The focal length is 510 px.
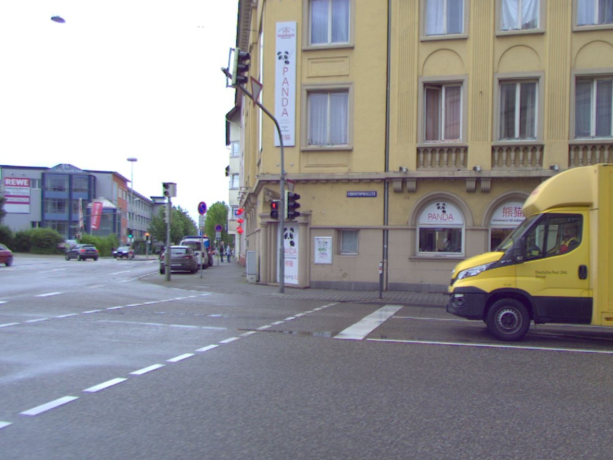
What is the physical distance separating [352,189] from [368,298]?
160 inches

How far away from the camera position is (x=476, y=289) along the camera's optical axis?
8.28 m

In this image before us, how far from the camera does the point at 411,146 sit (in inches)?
647

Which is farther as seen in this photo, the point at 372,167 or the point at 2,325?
the point at 372,167

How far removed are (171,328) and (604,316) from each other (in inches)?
283

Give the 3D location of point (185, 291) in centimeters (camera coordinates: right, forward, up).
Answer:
(-368, 1607, -183)

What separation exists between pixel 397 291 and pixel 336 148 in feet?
16.6

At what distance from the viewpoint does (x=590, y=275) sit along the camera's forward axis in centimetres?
778

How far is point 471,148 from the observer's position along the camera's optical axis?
15877mm

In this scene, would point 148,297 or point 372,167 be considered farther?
point 372,167

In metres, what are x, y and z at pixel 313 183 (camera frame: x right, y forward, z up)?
(0.27, 17.64, 1.52)

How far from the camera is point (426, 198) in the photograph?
54.8ft

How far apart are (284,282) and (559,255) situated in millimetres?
11782

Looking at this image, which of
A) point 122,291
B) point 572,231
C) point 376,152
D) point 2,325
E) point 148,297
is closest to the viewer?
point 572,231

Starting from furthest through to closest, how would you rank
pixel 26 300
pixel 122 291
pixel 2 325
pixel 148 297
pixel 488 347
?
pixel 122 291, pixel 148 297, pixel 26 300, pixel 2 325, pixel 488 347

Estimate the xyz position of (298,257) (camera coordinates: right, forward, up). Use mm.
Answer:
(-245, 17713, -915)

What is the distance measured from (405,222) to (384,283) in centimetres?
208

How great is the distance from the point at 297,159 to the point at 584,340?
38.2 ft

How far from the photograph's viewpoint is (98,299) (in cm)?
1347

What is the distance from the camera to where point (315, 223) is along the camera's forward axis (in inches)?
690

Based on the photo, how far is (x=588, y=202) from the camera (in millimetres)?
7928

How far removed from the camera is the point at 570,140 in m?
15.1
